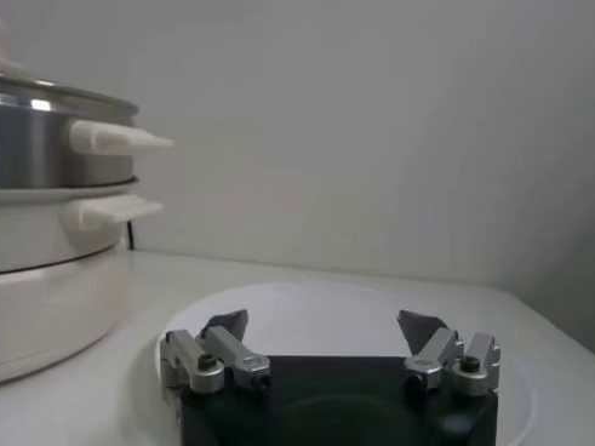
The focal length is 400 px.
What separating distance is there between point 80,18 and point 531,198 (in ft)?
2.509

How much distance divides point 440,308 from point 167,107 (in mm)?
513

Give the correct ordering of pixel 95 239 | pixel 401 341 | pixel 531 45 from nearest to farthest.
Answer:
1. pixel 95 239
2. pixel 401 341
3. pixel 531 45

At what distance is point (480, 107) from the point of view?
0.599 metres

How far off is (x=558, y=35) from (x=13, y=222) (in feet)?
2.312

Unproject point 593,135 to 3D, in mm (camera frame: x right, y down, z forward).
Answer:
(454, -135, 594)

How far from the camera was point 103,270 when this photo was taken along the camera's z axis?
0.358 m

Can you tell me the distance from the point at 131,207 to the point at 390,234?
0.427 m

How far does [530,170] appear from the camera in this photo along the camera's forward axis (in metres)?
0.611

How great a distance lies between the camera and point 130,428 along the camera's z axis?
267 mm

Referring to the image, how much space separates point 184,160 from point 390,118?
1.101 ft

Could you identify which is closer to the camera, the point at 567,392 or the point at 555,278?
the point at 567,392

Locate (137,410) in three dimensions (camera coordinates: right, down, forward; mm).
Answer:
(-115, 134, 285)

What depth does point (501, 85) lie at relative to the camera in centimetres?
59.0

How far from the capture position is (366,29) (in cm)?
58.9

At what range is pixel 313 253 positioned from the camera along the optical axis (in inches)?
26.13

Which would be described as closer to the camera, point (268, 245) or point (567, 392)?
point (567, 392)

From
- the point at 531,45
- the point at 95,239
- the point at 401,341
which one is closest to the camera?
the point at 95,239

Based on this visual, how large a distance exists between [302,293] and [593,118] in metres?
0.520

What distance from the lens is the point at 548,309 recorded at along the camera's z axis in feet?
2.139

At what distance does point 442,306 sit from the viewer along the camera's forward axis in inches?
21.63

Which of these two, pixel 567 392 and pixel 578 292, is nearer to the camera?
pixel 567 392

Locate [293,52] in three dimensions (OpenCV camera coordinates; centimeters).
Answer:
(-0.5, -26.0, 60.6)
